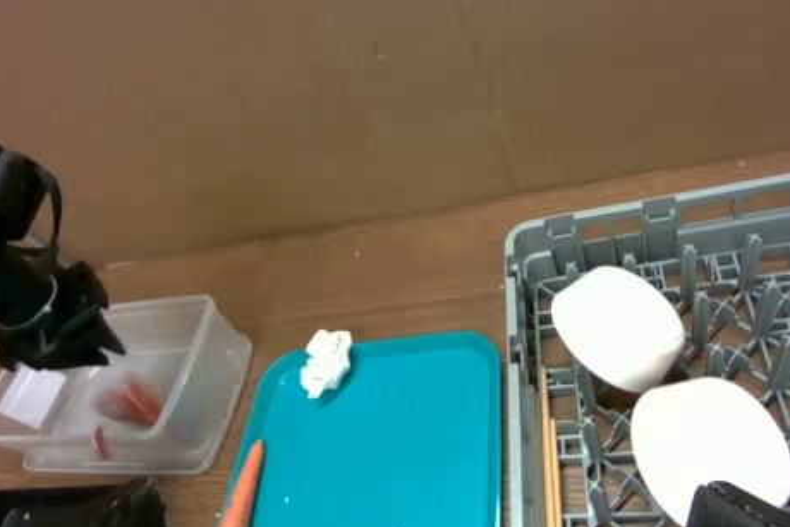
Could you tell me whether the white tissue at [323, 371] would fit into a gap 0.086 meters wide?

yes

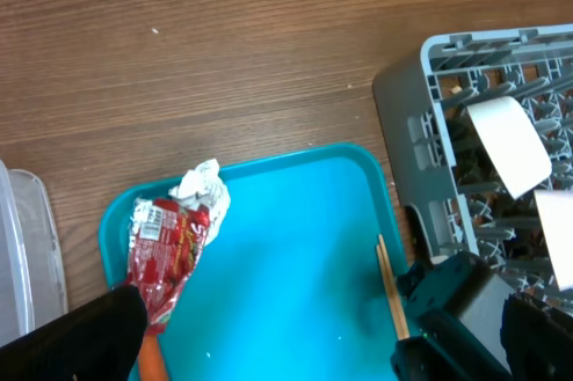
Could you tell me whether the red snack wrapper at [169, 226] would fit into a gap 0.03 meters wide?

no

